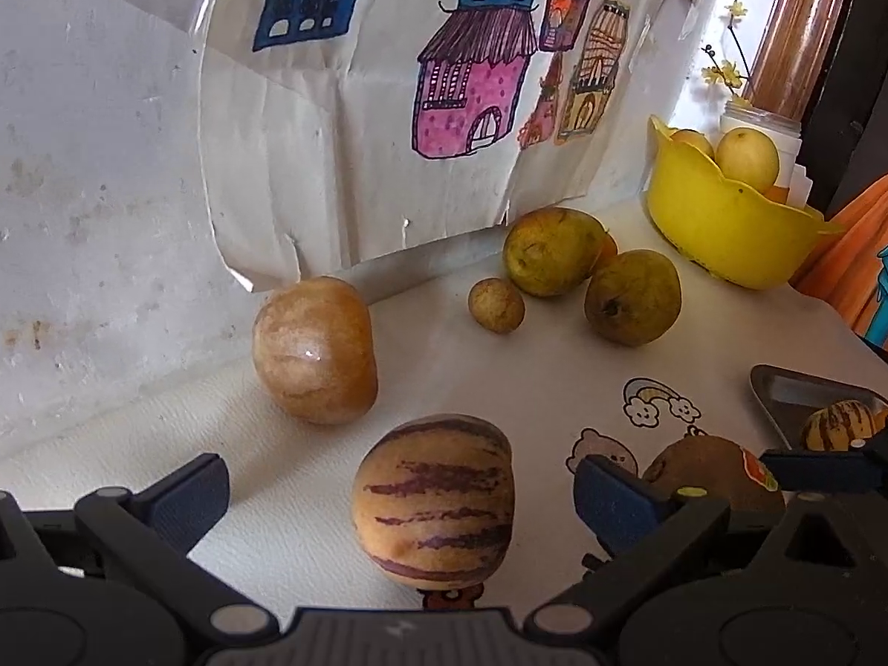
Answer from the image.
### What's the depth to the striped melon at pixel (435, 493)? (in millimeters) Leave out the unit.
131

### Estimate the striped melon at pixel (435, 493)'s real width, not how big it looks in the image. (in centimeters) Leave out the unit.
4.2

